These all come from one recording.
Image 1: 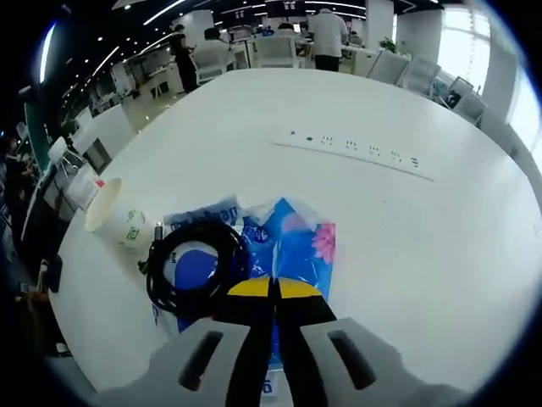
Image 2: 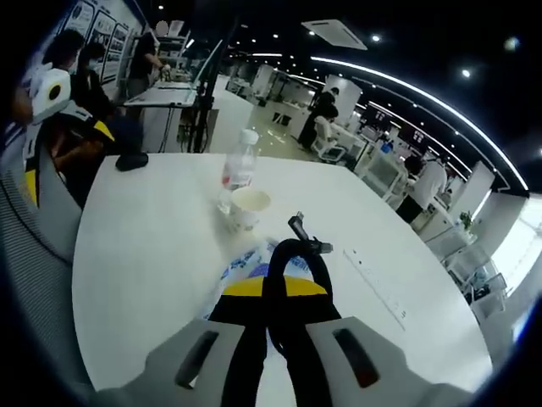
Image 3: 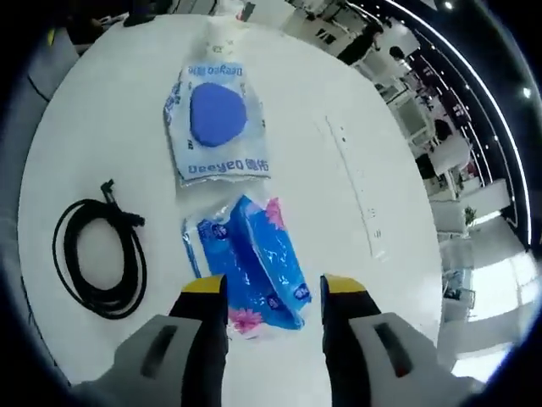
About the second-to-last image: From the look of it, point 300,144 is 377.3 centimetres from the camera.
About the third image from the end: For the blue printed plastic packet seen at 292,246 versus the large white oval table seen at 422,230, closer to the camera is the blue printed plastic packet.
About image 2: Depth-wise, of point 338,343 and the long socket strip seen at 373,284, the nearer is point 338,343.
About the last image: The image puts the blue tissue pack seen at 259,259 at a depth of 14.6 centimetres.
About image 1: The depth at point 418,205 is 19.3 centimetres.
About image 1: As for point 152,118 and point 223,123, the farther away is point 152,118.
